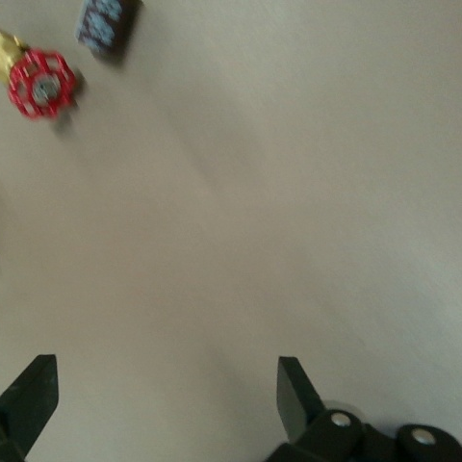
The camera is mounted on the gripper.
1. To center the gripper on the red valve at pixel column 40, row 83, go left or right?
left
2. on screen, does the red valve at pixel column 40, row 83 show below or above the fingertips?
above
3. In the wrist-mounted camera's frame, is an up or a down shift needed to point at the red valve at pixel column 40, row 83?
up
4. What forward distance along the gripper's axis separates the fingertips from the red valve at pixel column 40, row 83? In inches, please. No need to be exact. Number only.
5
